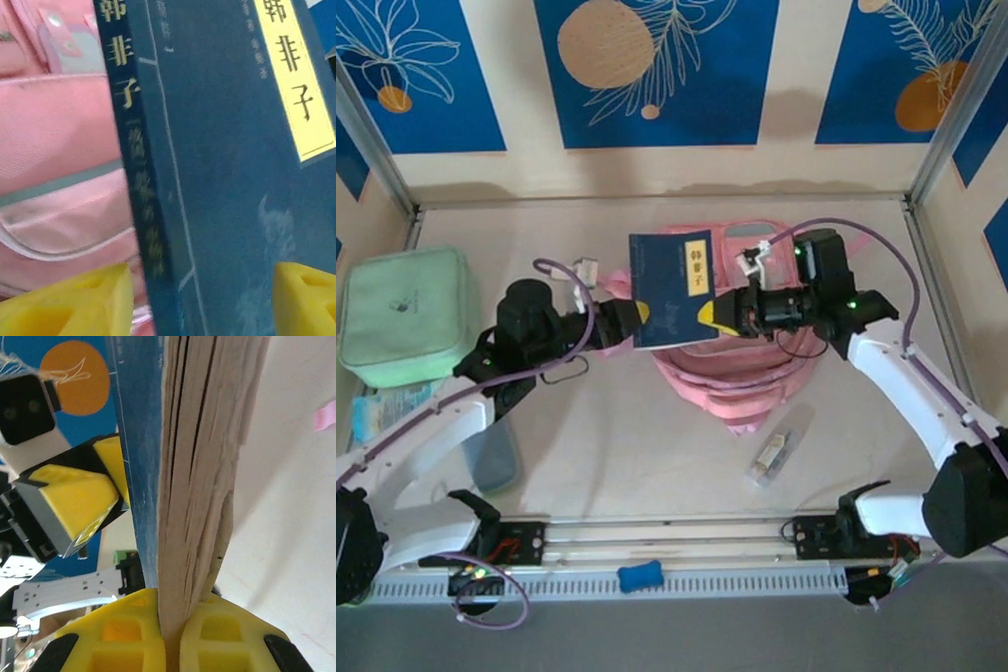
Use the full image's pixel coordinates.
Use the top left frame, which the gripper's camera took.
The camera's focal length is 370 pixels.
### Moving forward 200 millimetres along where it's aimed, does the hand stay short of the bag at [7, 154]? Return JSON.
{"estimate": false}

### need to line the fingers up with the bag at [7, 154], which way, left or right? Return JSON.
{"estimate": "left"}

